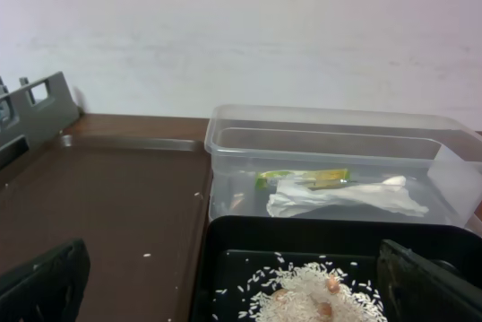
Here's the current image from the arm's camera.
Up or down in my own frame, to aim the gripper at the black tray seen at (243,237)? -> down
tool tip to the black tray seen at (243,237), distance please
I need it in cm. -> 21.5
